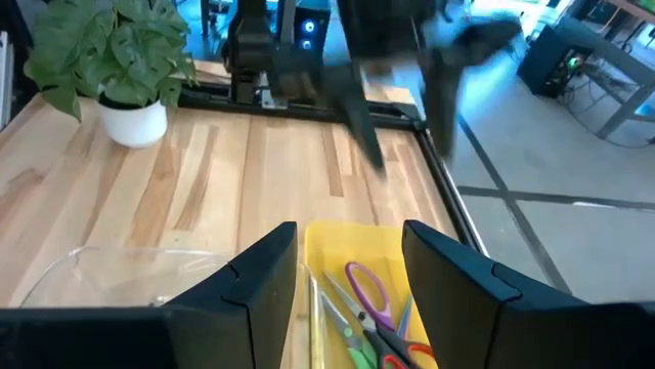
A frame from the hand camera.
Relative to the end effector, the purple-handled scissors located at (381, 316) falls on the right.
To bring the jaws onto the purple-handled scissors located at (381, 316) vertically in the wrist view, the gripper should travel 10 inches down.
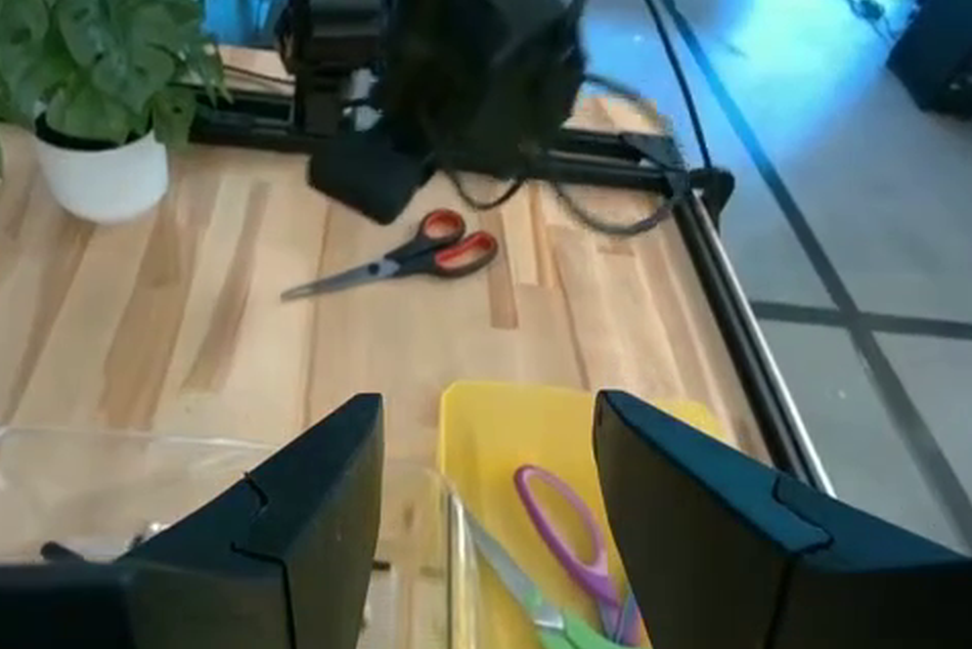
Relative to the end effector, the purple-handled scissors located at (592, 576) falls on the right.
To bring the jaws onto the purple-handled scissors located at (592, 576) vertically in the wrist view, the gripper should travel 9 inches down.
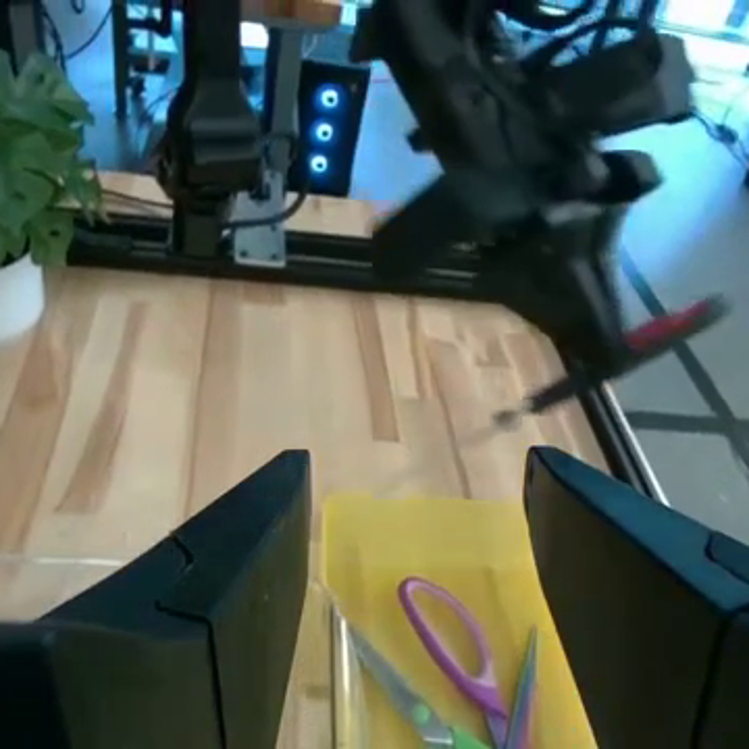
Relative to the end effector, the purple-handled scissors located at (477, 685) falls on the right.
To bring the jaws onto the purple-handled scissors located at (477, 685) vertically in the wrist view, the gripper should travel 11 inches down.
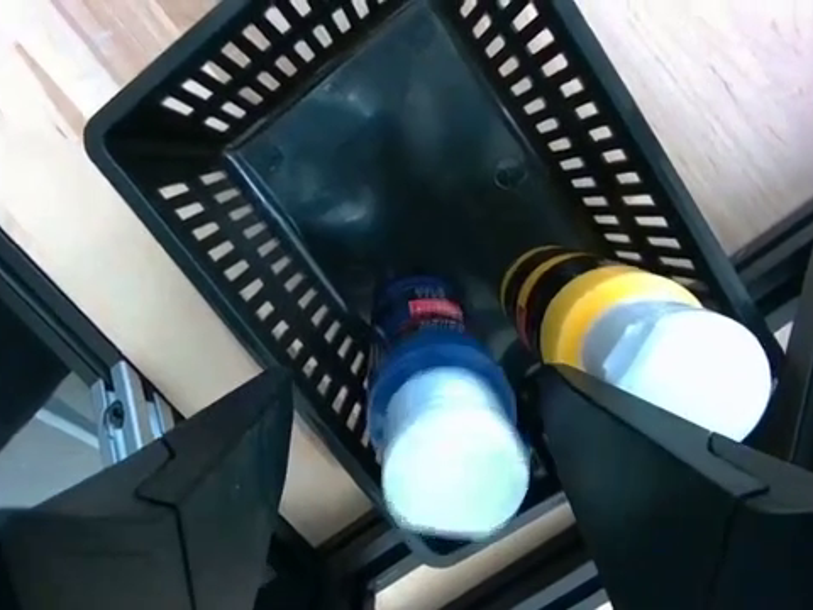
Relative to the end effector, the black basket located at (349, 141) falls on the left.
